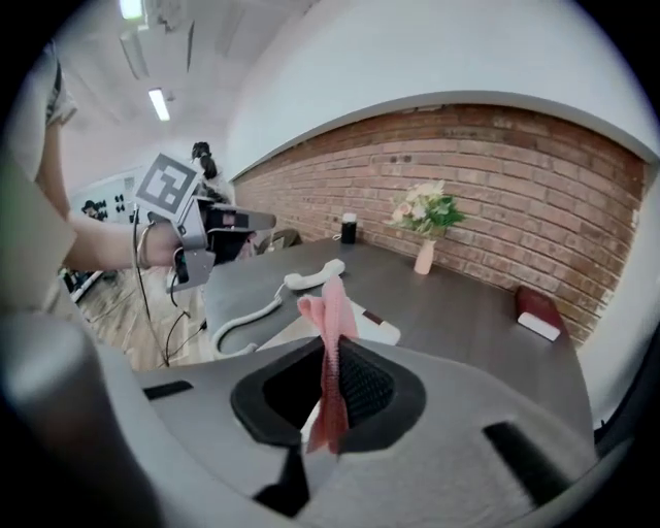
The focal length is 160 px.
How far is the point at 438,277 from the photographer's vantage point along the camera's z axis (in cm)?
51.7

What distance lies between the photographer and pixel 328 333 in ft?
0.33

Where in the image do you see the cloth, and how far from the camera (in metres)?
(330, 308), 0.110 metres

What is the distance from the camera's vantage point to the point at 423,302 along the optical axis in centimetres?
39.4

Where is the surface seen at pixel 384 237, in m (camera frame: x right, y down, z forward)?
(0.277, -0.117, 0.803)

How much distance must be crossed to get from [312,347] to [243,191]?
354.2 cm

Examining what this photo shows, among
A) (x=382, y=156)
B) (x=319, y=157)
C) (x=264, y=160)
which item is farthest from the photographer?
(x=264, y=160)

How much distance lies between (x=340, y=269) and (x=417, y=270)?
1.006 ft

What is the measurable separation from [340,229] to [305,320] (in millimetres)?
832

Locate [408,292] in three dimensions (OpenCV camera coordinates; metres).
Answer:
(0.233, 0.100, 0.440)

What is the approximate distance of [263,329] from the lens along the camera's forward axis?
0.30 m

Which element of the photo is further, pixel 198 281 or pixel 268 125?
pixel 268 125

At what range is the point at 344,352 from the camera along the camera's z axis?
0.09 m

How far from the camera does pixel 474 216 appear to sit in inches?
18.20

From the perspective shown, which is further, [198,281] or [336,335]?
[198,281]

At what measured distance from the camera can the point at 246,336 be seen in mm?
276

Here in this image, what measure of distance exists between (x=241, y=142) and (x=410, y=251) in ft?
9.14

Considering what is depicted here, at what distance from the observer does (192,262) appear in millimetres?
146
